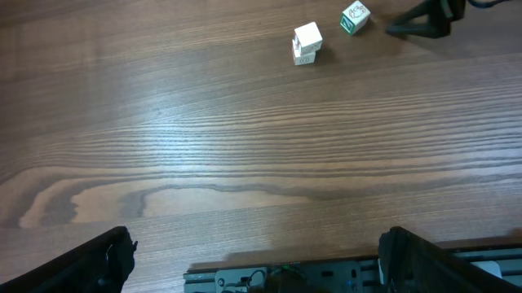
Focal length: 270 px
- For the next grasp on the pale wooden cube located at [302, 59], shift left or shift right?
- right
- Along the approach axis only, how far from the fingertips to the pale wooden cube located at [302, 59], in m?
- 0.352 metres
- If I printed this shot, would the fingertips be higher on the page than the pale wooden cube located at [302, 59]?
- no
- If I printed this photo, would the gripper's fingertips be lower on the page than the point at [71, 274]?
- no
